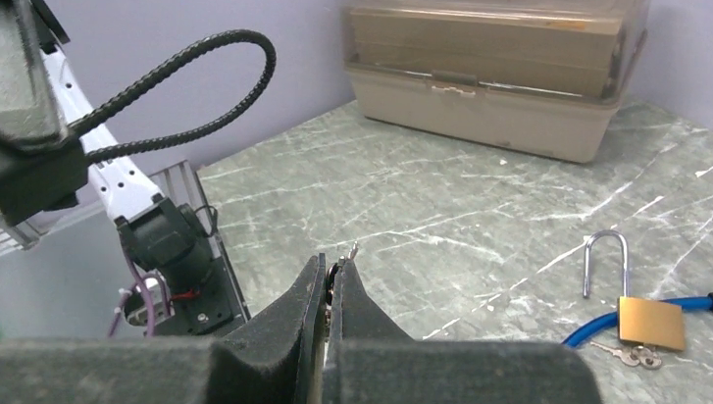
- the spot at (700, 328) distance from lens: 43.7 cm.
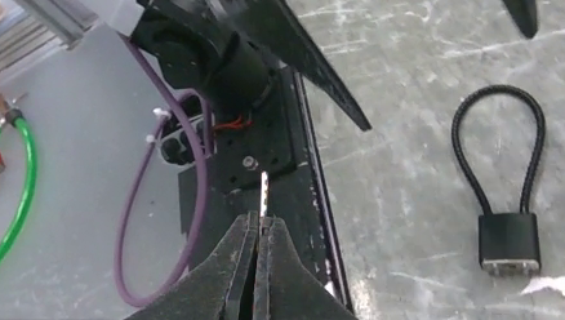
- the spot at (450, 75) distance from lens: 42.8 cm.
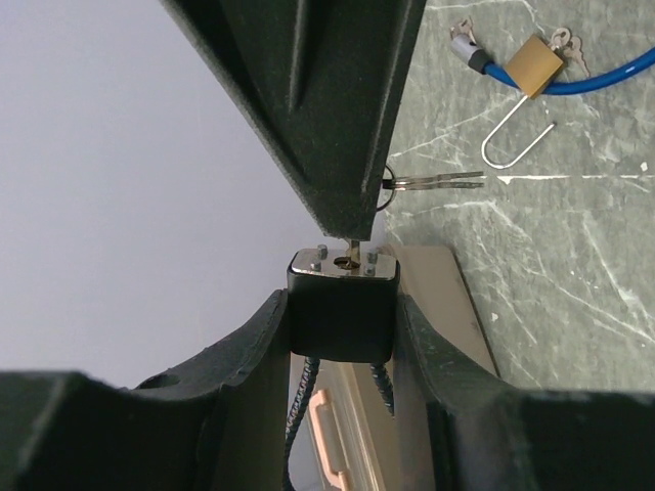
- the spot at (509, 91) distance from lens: 49.7 cm.
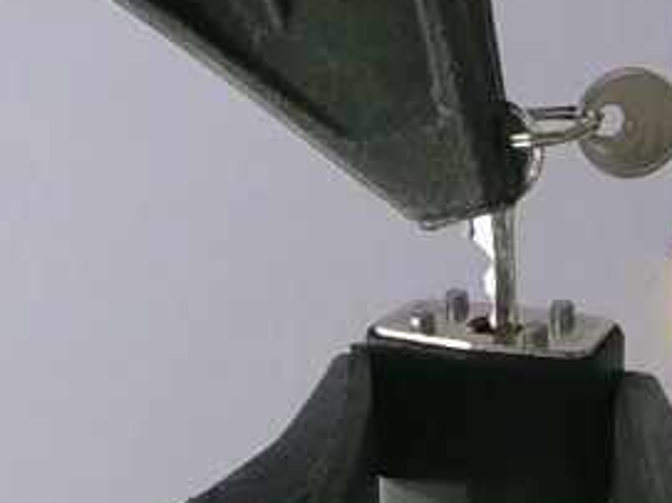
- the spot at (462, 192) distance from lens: 14.0 cm.
